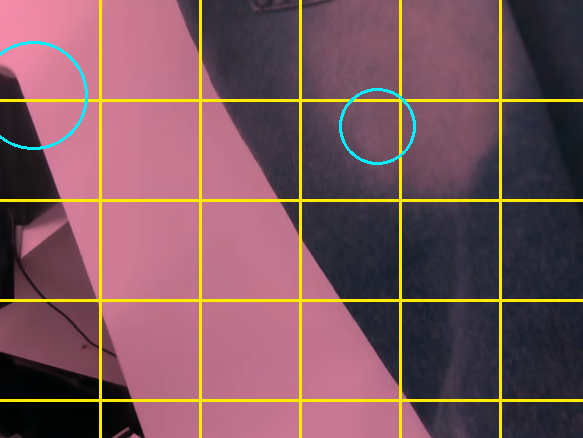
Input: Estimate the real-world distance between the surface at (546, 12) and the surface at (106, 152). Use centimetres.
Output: 22.7
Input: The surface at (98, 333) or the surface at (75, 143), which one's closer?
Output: surface at (75, 143)
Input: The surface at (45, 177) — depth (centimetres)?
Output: 72.2
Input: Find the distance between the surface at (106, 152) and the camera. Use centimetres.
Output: 36.7
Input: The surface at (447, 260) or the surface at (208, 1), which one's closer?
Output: surface at (447, 260)
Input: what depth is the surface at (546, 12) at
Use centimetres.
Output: 25.9
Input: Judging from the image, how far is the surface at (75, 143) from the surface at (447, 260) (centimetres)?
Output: 23.6
